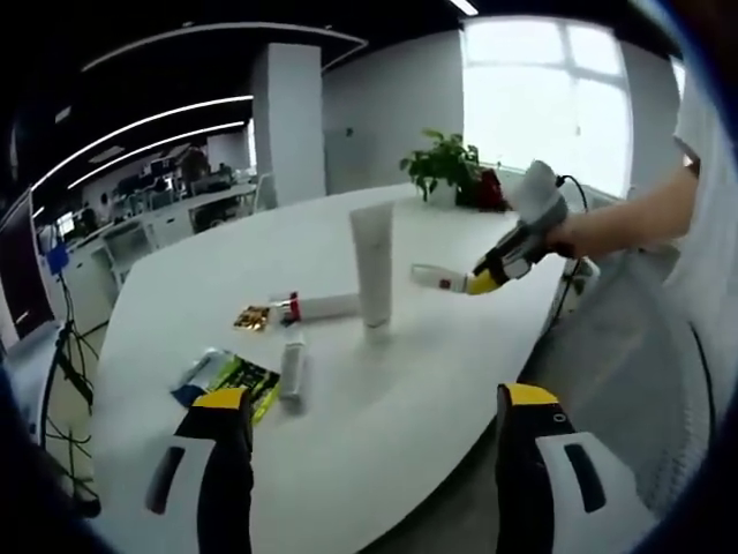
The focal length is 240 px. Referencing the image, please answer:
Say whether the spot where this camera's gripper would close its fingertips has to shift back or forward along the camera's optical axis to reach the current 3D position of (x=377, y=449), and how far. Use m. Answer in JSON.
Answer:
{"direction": "forward", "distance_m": 0.080}

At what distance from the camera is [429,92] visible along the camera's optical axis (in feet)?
7.041

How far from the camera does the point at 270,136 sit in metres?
2.306

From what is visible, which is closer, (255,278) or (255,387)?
(255,387)

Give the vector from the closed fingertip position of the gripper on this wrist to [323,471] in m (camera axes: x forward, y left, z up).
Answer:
(0.056, 0.047, -0.140)

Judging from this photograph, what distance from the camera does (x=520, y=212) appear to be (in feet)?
0.816

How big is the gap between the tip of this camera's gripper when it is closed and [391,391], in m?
0.170

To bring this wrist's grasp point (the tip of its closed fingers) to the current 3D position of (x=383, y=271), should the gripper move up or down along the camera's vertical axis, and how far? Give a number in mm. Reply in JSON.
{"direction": "up", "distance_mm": 57}

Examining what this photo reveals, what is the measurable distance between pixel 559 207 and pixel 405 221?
0.657 metres

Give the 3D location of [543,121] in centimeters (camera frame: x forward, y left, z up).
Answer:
(149.4, -155.7, 142.6)

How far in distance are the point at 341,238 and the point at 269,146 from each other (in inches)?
97.16

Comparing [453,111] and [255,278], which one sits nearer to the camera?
[255,278]

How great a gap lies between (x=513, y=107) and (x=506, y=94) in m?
0.164

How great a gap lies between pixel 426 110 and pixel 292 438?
3.015 m

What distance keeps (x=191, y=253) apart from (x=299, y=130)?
8.202 feet

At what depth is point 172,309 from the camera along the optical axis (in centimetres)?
40.6

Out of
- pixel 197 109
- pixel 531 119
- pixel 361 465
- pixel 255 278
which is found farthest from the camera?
pixel 197 109

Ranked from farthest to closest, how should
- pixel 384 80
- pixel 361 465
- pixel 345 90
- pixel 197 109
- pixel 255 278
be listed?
pixel 197 109 → pixel 345 90 → pixel 384 80 → pixel 255 278 → pixel 361 465

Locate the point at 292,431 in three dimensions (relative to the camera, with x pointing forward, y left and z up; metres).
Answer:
(0.219, 0.090, -0.169)

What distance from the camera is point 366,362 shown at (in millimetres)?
312

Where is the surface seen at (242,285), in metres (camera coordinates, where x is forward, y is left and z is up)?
(0.490, 0.294, -0.019)

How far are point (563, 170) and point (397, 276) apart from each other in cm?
221.3

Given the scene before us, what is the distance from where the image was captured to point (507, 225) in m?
0.830

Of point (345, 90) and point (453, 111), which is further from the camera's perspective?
point (345, 90)

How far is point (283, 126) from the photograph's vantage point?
2352 mm

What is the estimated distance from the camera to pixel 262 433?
212 mm

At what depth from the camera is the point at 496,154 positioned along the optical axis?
200.7 cm
